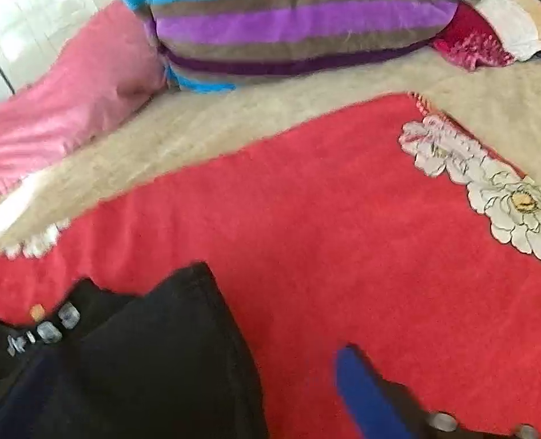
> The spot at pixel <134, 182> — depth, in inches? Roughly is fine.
approximately 18 in
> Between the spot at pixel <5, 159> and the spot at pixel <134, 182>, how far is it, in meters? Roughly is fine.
approximately 0.36 m
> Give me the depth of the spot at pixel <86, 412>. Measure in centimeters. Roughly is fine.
approximately 17 cm
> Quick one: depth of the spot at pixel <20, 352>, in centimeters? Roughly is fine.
approximately 25 cm
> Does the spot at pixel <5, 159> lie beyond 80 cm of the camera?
no
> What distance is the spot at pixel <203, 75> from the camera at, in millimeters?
approximately 589 mm
